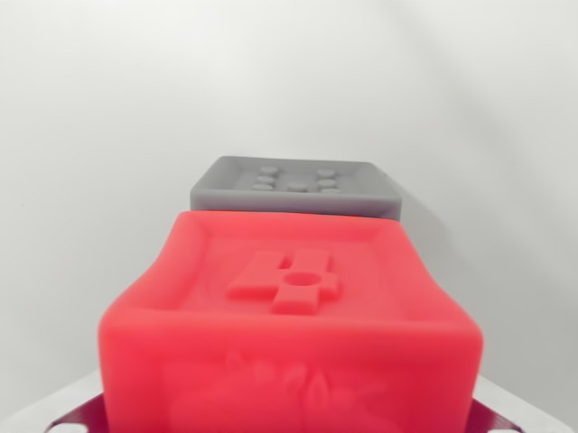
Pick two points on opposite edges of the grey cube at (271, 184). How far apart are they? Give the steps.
Real span ≈ 5.3 cm
Edges: (197, 181), (396, 191)
Apparent span = √((396 − 197)² + (191 − 181)²) = 199 px
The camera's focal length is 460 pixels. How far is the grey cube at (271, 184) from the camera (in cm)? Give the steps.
Depth = focal length × real span / apparent span = 460 × 5.3 / 199 = 12.3 cm
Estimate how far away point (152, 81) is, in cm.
15.6
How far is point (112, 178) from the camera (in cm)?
16.6
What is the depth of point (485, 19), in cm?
15.1
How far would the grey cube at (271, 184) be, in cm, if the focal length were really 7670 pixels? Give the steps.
Depth = focal length × real span / apparent span = 7670 × 5.3 / 199 = 204.3 cm
